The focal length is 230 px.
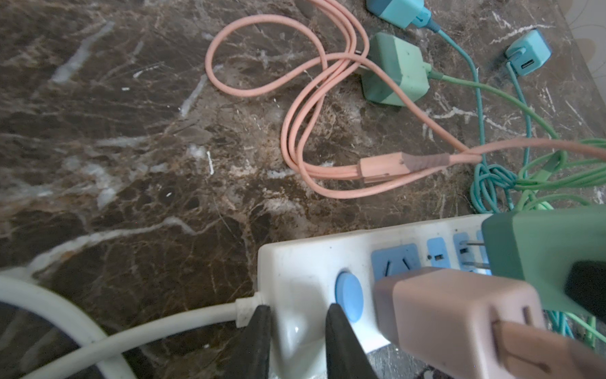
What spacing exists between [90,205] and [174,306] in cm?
5.6

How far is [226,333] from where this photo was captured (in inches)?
4.27

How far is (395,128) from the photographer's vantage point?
0.625 ft

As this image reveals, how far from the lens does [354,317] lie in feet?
0.338

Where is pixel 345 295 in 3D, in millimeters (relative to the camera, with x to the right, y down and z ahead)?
(19, 44, 103)

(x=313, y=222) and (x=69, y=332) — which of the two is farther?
(x=313, y=222)

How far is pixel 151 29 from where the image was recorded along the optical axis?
125 mm

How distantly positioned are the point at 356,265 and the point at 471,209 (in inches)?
6.18

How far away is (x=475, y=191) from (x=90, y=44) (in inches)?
11.18

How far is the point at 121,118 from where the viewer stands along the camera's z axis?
11.0cm

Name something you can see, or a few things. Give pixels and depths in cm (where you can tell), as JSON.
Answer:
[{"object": "smaller teal charger", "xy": [528, 53], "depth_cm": 29.5}, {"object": "pink cable", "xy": [384, 166]}, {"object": "round blue switch", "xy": [348, 296], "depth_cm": 10.4}, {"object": "bigger teal charger", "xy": [394, 1], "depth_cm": 19.8}]

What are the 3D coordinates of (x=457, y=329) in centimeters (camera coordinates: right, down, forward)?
(5.0, 4.2, 7.5)

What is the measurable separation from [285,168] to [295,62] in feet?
0.249

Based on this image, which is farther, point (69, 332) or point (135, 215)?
point (135, 215)

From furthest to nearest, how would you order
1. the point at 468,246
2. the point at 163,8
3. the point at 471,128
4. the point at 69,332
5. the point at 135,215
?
1. the point at 471,128
2. the point at 468,246
3. the point at 163,8
4. the point at 135,215
5. the point at 69,332

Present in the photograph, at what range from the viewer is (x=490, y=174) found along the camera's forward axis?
0.215 m

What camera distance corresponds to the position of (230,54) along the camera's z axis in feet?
0.466

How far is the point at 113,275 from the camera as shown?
96 mm
